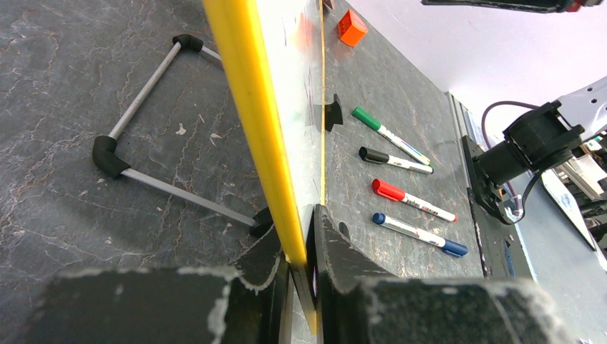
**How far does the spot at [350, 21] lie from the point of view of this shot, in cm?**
Around 50.5cm.

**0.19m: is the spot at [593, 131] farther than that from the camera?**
Yes.

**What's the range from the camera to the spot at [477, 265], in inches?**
Estimated at 14.5in.

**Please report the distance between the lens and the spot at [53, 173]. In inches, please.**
Roughly 6.0in.

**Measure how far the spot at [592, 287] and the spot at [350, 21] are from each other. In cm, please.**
Just about 68.1cm.

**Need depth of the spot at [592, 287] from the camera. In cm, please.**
59.9cm from the camera.

